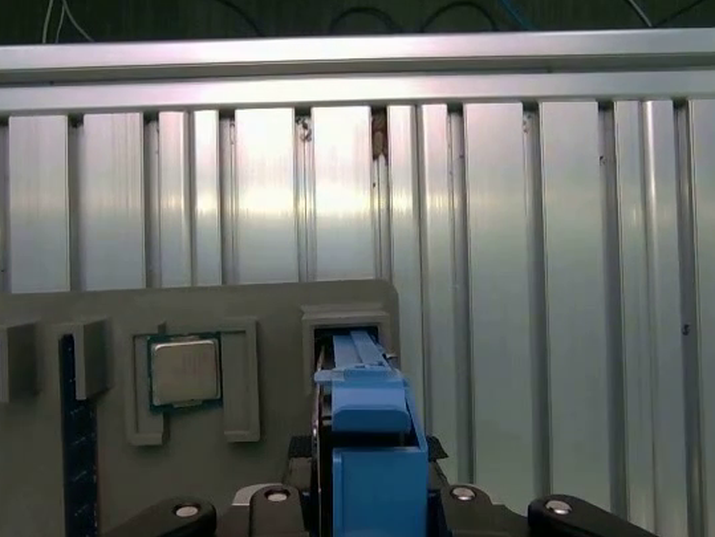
The distance from the camera to the small silver chip at pixel (185,373) is 252 mm.
The spot at pixel (695,68) has a depth from the camera of 290 mm.
The straight-line distance between the ribbed metal table at pixel (543,264) and the small silver chip at pixel (185,373) is 192 mm.
The estimated distance from the spot at pixel (254,341) to the spot at pixel (149,100) is 138 mm.
